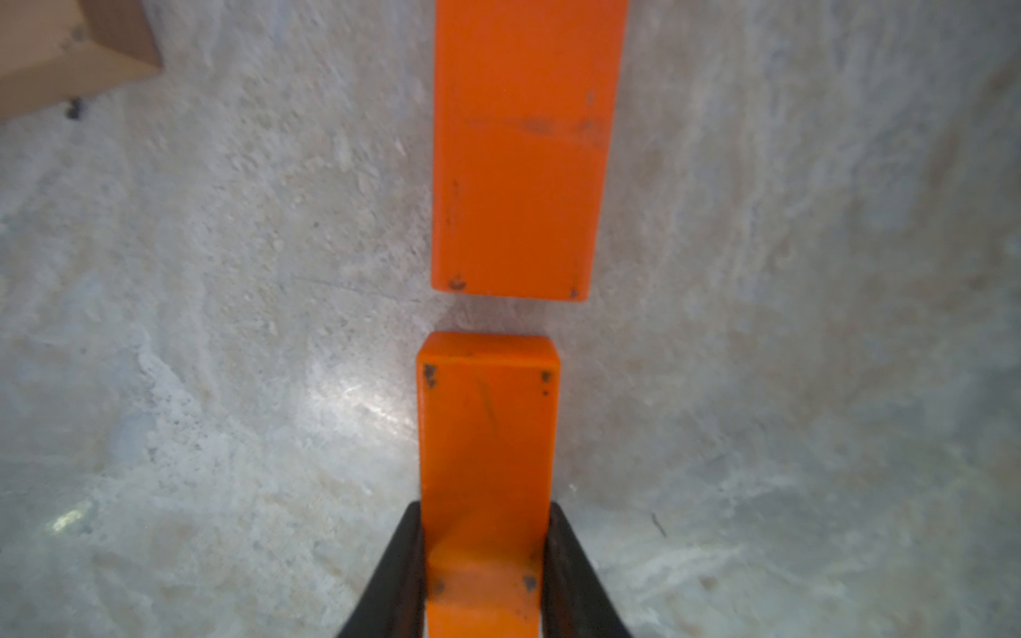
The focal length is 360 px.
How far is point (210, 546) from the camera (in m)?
0.110
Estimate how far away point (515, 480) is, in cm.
7.6
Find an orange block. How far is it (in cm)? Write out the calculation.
Location: (487, 377)
Opposite edges: (421, 485), (550, 485)
Size in pixels = 550 - 421 = 129 px
True size ≈ 2.8 cm
Distance = focal length * true size / size in pixels = 360 * 2.8 / 129 = 7.8 cm
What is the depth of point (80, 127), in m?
0.078
